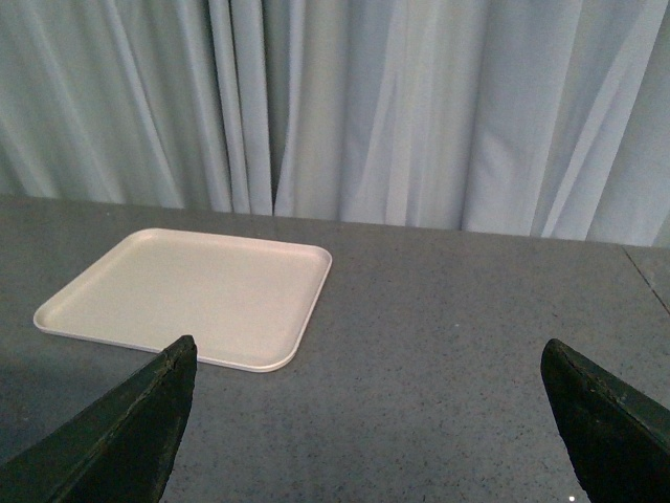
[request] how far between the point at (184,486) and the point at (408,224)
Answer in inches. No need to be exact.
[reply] approximately 18 inches
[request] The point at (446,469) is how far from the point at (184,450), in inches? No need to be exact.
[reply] approximately 8 inches
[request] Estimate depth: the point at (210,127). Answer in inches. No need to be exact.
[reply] approximately 24 inches
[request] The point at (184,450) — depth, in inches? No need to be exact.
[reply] approximately 13 inches
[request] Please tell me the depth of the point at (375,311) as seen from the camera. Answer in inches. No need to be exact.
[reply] approximately 19 inches
